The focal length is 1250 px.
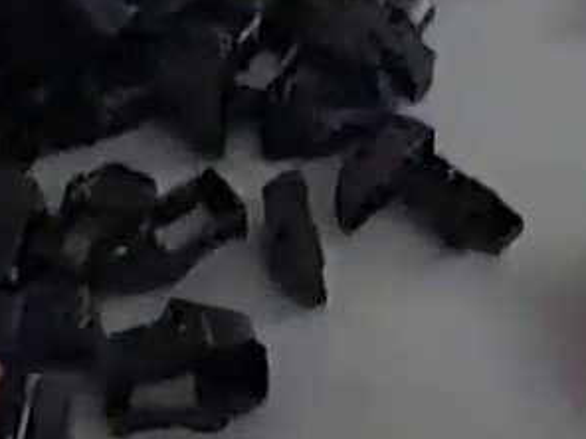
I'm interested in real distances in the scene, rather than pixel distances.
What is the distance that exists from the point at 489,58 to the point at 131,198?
0.455 ft

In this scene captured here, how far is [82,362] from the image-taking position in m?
0.393

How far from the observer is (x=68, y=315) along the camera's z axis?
406mm

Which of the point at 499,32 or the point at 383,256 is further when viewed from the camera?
the point at 499,32

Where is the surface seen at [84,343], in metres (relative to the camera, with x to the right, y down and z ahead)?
(-0.063, 0.038, 0.398)

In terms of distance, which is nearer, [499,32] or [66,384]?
[66,384]

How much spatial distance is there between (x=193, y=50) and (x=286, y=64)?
0.034 meters

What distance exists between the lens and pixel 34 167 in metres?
0.442

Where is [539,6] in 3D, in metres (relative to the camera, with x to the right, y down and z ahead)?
(0.093, -0.081, 0.467)

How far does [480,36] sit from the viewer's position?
1.512 feet

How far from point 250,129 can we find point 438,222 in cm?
7.8

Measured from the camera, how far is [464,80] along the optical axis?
45.3 cm

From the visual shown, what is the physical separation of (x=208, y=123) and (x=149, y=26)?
0.142 feet

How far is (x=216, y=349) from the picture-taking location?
396mm

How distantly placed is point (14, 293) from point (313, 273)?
9.5cm

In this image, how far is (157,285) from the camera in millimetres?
417

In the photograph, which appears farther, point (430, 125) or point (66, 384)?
point (430, 125)

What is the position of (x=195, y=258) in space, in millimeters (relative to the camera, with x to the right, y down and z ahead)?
(-32, 13, 423)

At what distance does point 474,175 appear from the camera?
16.93 inches

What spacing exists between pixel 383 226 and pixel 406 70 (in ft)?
0.214

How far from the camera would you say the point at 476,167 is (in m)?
0.432
